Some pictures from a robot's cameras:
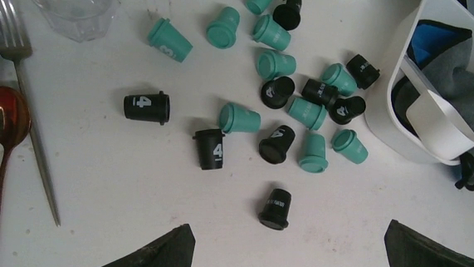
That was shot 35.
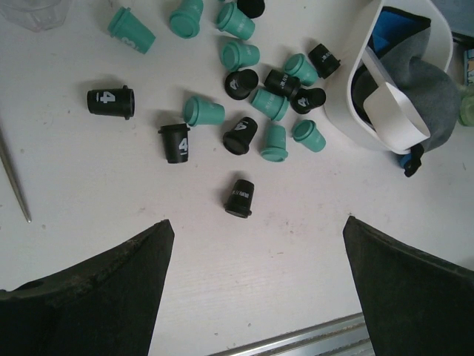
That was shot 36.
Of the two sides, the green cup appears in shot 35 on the left.
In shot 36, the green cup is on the left.
